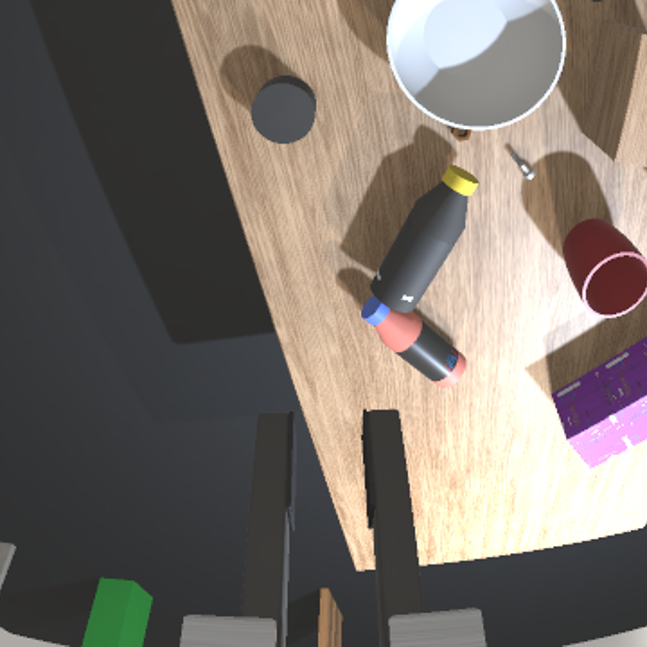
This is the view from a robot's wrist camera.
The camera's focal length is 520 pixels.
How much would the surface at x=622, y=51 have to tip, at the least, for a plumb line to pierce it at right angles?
90 deg
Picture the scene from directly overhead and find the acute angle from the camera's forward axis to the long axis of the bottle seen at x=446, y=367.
49 deg
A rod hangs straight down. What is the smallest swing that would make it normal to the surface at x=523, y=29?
38 deg
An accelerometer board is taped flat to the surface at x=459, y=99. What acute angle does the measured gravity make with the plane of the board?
45 deg
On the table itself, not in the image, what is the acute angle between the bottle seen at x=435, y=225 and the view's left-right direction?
68 deg
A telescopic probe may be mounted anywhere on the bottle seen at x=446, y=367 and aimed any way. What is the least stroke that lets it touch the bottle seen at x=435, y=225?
0.9 cm
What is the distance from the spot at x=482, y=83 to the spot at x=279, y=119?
17.5 cm
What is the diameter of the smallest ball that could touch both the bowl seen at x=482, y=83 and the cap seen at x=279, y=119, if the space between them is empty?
6.9 cm
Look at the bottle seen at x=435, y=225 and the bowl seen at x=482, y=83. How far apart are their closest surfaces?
4.3 cm
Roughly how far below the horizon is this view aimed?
51 deg
